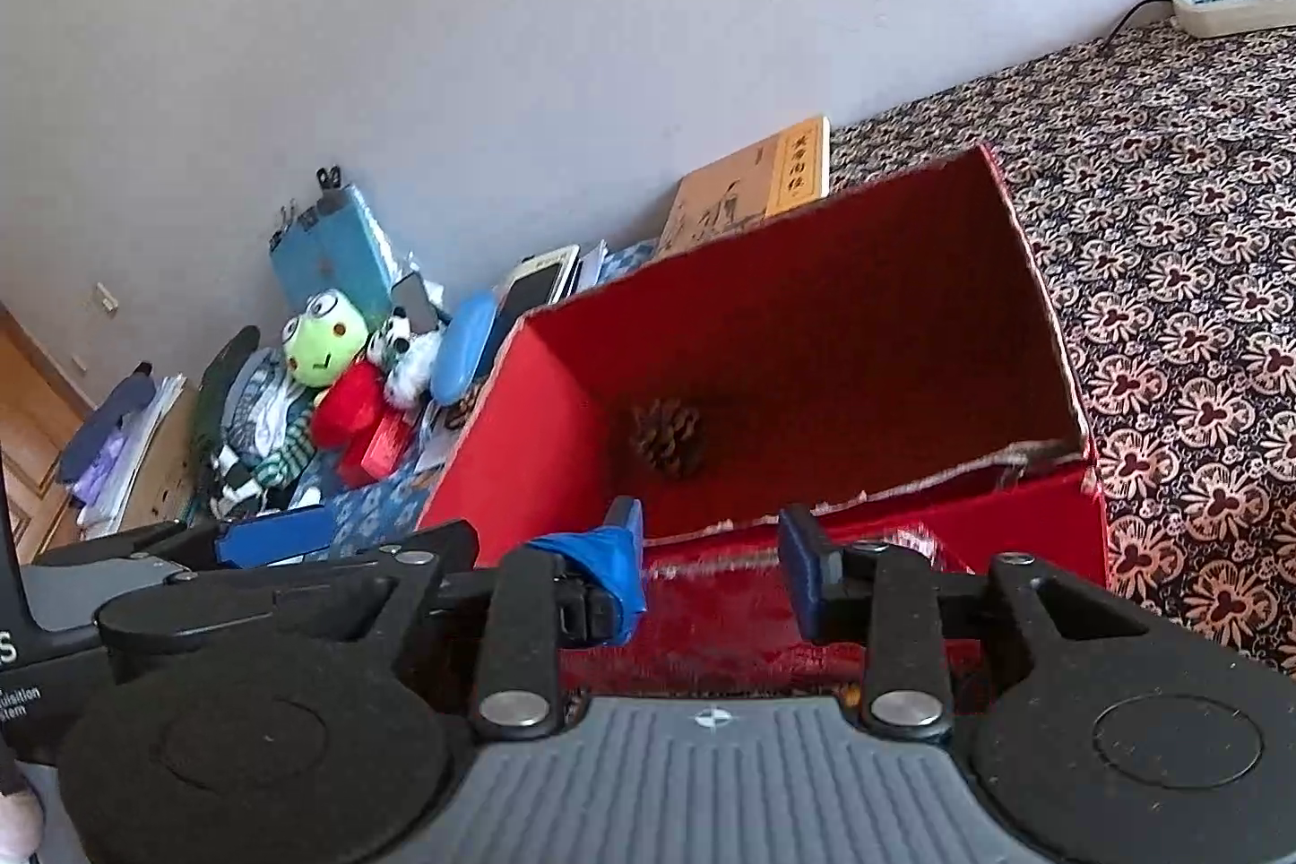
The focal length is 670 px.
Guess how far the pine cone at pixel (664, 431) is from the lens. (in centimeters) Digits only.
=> 40.1
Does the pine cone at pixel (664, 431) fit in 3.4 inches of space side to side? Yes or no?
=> yes
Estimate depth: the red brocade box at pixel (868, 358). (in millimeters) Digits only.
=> 385
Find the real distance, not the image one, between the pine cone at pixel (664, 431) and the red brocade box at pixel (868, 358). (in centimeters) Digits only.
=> 12.9
